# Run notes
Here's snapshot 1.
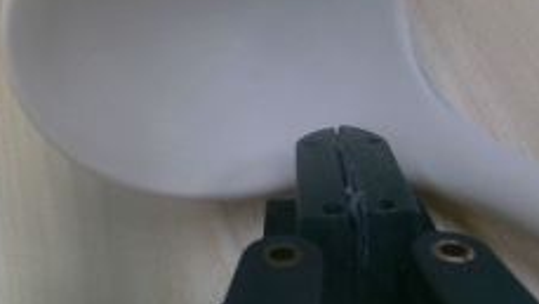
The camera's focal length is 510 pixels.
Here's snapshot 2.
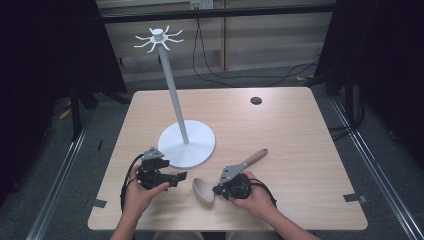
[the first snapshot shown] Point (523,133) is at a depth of twelve centimetres.
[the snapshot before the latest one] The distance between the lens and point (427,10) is fourteen centimetres.
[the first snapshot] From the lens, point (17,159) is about twelve centimetres away.
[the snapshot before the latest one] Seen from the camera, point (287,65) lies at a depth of ten centimetres.
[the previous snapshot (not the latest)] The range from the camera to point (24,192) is twelve centimetres.
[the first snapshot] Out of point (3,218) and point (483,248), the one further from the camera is point (3,218).
